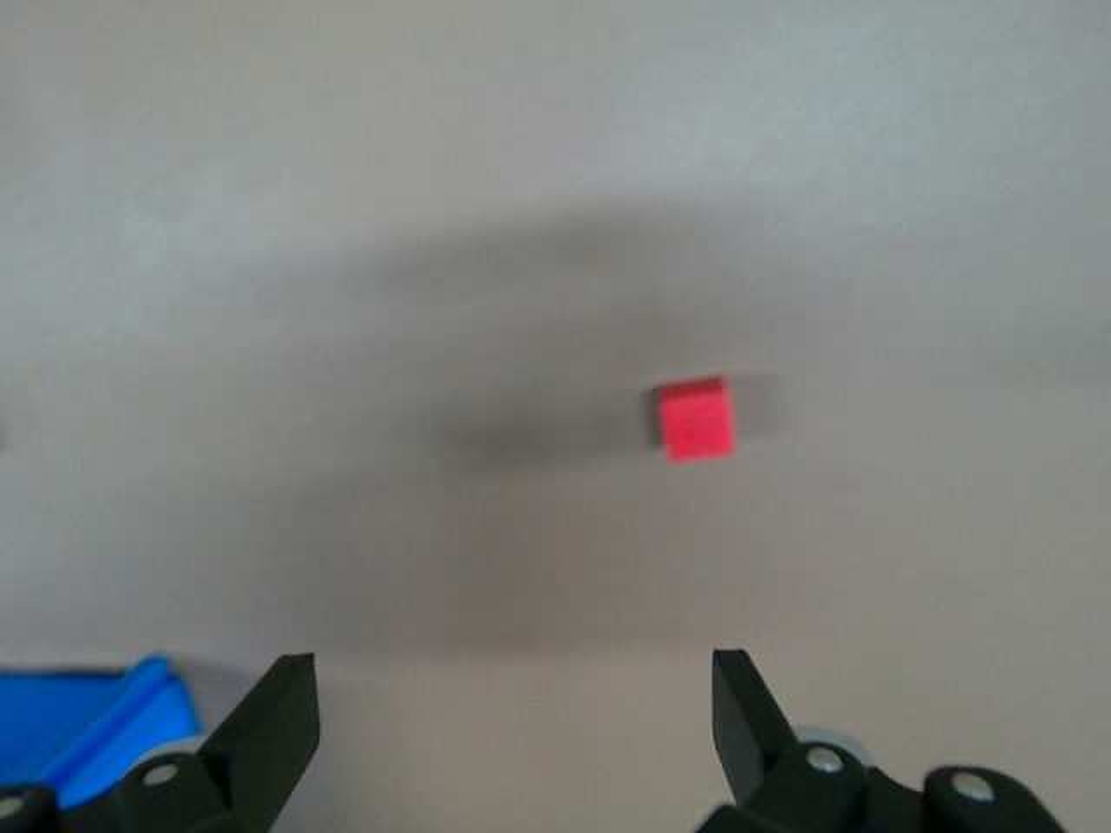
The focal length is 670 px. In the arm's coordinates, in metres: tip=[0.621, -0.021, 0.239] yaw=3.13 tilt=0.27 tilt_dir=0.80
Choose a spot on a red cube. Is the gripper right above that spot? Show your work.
Red cube: pixel (696, 408)
Going straight down, the gripper lands at: (616, 395)
Offset right in the image ≈ 0.045 m
Offset up in the image ≈ 0.003 m
Image right, in the arm's axes = (cos(yaw), sin(yaw)) = (cos(3.13), sin(3.13)) = (-1.000, 0.012)
Image up, in the arm's axes = (-sin(yaw), cos(yaw)) = (-0.012, -1.000)
Move = offset right × image right + offset up × image up = 0.045 × (-1.000, 0.012) + 0.003 × (-0.012, -1.000) = (-0.045, -0.002) m
Goal = tip + move = (0.621, -0.021) + (-0.045, -0.002) = (0.576, -0.023) m
Length of the move = √((-0.045)² + (-0.002)²) = 0.045 m
Lined up (within 0.02 m)? 0.045 ≥ 0.02, so no
